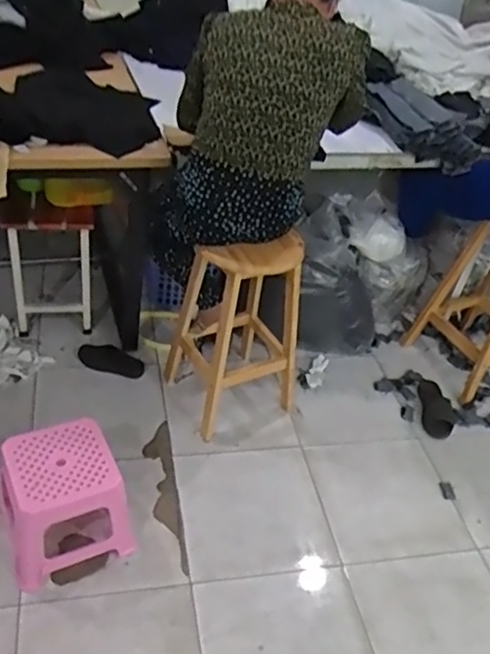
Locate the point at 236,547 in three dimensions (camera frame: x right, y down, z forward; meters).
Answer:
(-0.022, 0.569, 1.568)

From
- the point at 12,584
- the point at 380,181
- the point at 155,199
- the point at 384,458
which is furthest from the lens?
the point at 380,181

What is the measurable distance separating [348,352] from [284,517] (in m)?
0.72

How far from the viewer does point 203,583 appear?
149.7cm

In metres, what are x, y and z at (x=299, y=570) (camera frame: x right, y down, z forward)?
(0.137, 0.611, 1.530)

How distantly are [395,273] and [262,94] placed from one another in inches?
43.17

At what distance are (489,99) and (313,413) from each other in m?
1.25

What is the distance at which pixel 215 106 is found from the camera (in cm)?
135.6

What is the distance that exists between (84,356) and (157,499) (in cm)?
62.7

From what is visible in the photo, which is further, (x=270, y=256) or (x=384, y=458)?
(x=384, y=458)

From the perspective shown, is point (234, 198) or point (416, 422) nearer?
point (234, 198)

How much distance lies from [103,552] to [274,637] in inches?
17.67

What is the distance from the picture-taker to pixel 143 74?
6.417ft

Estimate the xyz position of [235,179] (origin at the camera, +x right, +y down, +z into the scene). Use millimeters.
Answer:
(-22, -338, 1414)

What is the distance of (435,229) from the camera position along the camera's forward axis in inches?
87.66

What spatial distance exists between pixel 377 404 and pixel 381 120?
0.90m

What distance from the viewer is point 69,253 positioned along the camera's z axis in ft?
8.35

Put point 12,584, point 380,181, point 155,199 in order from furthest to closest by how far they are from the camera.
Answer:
point 380,181 > point 155,199 > point 12,584

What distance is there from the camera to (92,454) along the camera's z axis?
1439 millimetres

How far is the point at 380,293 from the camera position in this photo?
2285 mm

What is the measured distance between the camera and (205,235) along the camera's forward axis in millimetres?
1512

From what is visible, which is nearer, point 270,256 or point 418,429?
point 270,256

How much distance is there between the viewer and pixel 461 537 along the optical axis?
5.585 feet
